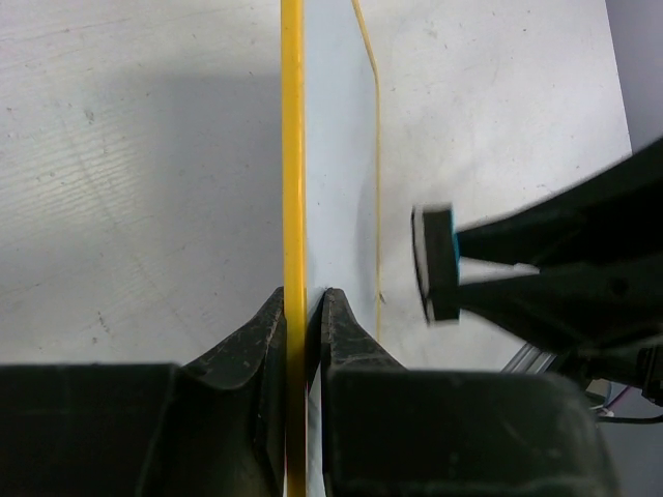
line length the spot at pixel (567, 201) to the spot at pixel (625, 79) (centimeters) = 54
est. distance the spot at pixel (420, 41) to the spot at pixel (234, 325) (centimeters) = 27
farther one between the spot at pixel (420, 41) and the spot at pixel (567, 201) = spot at pixel (420, 41)
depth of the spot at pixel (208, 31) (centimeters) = 24
